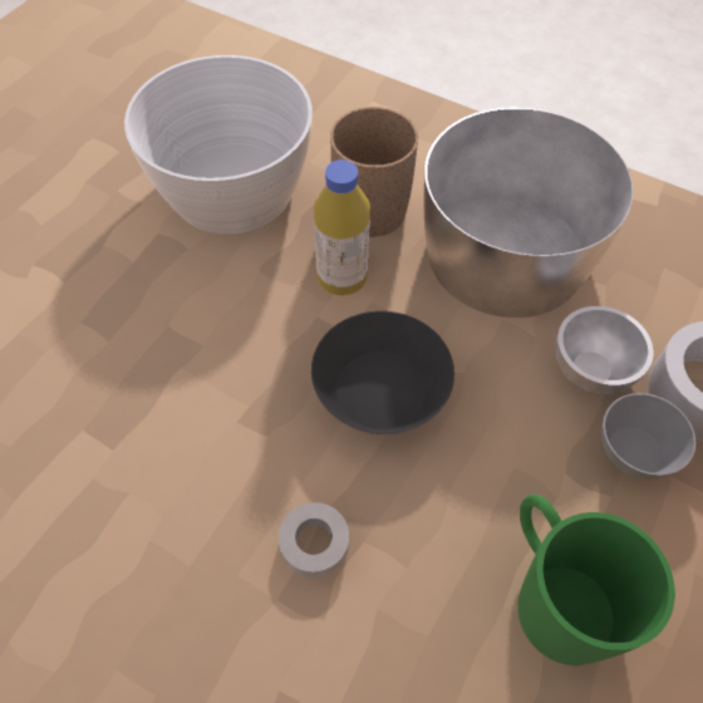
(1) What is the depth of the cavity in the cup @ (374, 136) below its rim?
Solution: 4.2 inches.
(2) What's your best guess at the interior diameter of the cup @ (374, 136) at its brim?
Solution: 3.4 inches.
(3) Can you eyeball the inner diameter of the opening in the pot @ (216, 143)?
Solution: 7.5 inches.
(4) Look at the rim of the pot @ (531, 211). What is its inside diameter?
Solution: 7.9 inches.
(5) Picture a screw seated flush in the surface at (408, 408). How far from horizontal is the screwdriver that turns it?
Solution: 90 deg.
